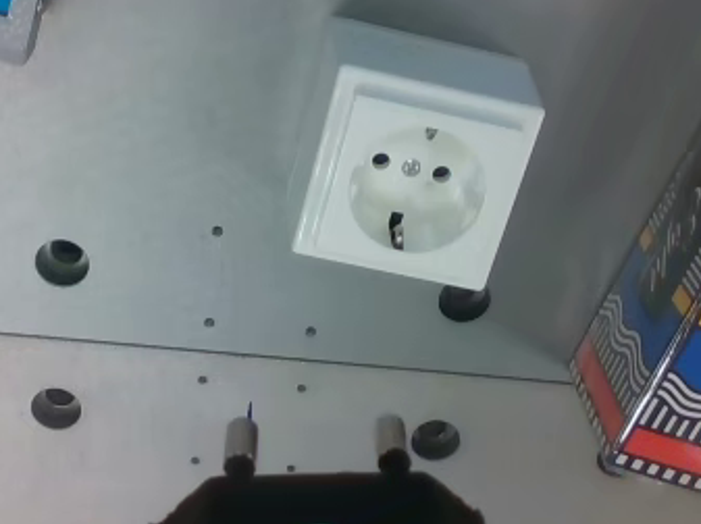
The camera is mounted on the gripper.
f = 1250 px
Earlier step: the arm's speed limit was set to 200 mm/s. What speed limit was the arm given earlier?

The arm's speed limit was set to 200 mm/s.

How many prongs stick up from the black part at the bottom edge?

There are two prongs.

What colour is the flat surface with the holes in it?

Silvery grey

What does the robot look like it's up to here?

Reaching toward a power socket

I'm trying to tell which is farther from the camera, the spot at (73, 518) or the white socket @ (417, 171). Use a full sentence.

Comparing the spot at (73, 518) with the white socket @ (417, 171), the object at greater depth is the spot at (73, 518).

